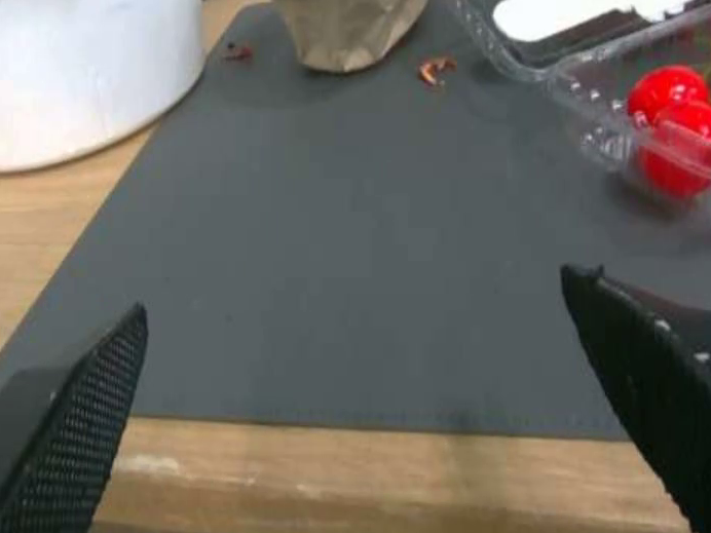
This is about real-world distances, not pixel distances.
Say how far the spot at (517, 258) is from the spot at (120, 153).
238 mm
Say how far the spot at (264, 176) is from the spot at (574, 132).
158 mm
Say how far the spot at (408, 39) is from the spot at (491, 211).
180 mm
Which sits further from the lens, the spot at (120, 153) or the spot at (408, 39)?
The spot at (408, 39)
